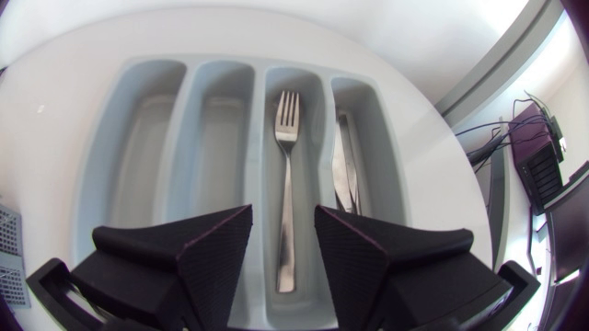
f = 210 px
Input: Estimate depth: pixel (137, 151).
Output: That's 17.7 cm.
Input: Is pixel (219, 321) nearer to the point the photo was taken from than pixel (274, 303)? Write 1 for yes and 0 for no.
Output: 1
Input: Is pixel (253, 204) or pixel (223, 181) the nearer one?
Output: Pixel (253, 204).
Input: Has pixel (171, 69) got more than 7.1 cm of space between it and the camera? Write 1 for yes and 0 for no.
Output: 1
